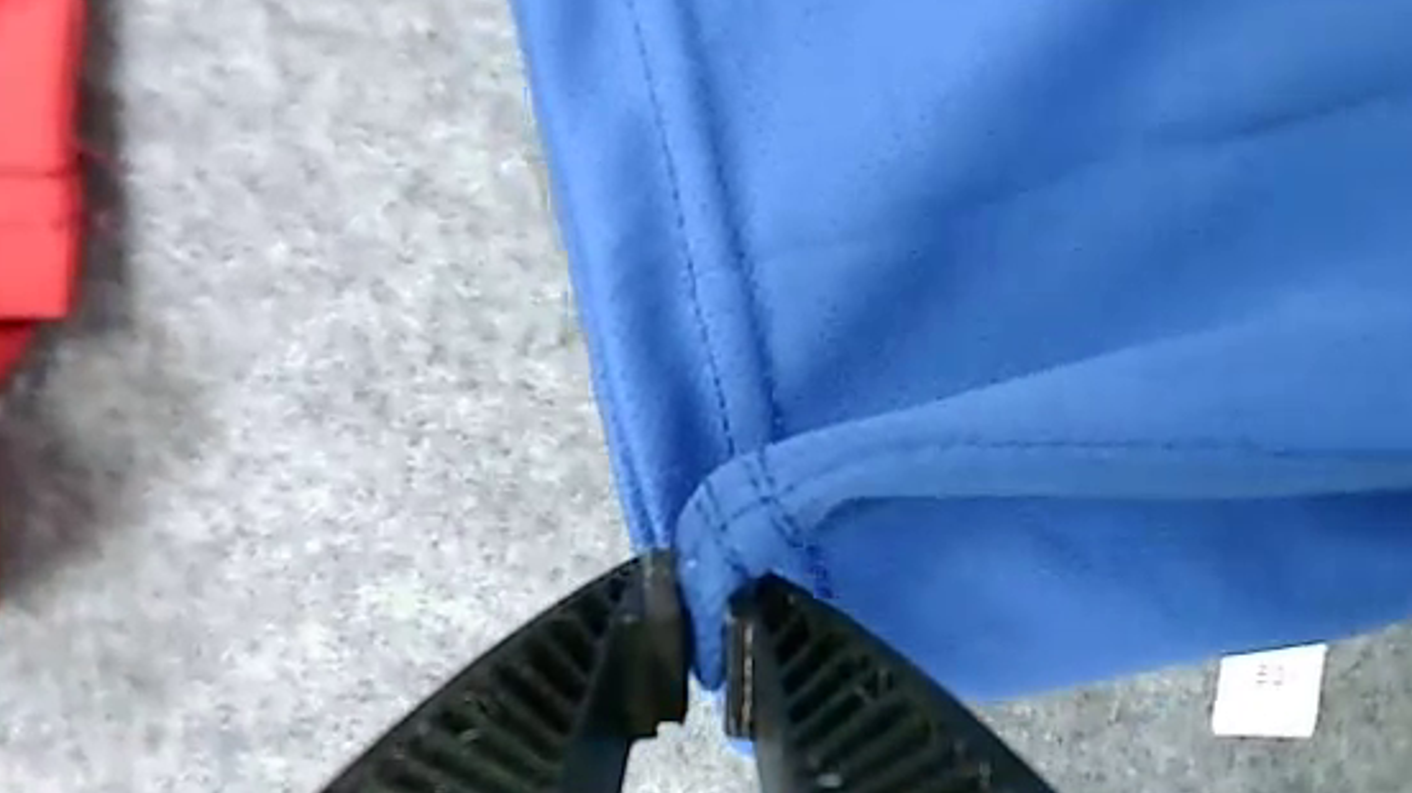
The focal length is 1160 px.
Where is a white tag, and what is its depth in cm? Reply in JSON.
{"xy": [1270, 691], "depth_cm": 16.1}
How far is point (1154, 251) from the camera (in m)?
0.14
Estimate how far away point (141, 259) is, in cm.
15.4
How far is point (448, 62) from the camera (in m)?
0.15
